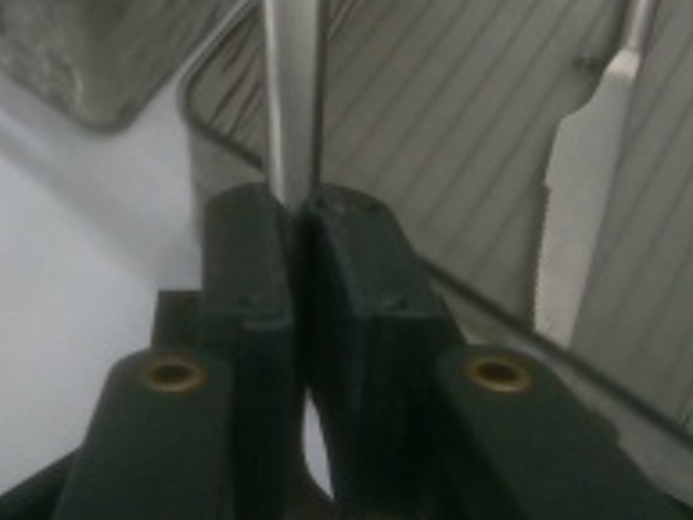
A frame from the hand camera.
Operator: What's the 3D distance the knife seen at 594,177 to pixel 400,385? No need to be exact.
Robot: 20 centimeters
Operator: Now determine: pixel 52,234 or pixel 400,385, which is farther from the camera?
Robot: pixel 52,234
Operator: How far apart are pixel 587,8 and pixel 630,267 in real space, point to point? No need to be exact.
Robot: 10 centimeters
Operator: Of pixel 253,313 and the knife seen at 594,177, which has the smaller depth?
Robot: pixel 253,313
